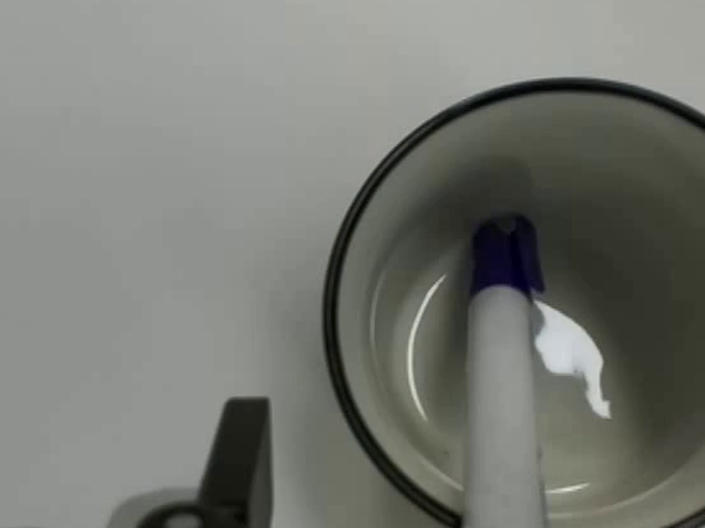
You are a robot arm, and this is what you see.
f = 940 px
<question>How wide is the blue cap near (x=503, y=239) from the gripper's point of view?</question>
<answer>It measures about 1.6 cm.</answer>
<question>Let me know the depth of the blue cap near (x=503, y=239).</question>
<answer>Roughly 23.3 cm from the viewpoint.</answer>
